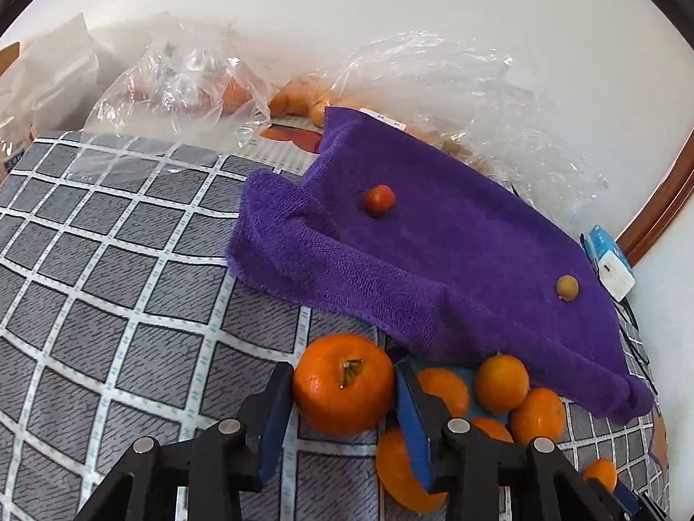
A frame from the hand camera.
Prompt: Someone says the large orange at (343, 389) is nearer to the camera than the small red fruit at (381, 198). Are they right?
(1) no
(2) yes
Response: (2) yes

Prompt: After a top-bottom mirror of this image, would the part of the purple towel at (458, 272) sit in the left or right half?
(1) right
(2) left
Response: (1) right

Prompt: Towing the large orange at (343, 389) and the small red fruit at (381, 198) away from the lens together, is the large orange at (343, 389) the trailing one?
(1) no
(2) yes
Response: (2) yes

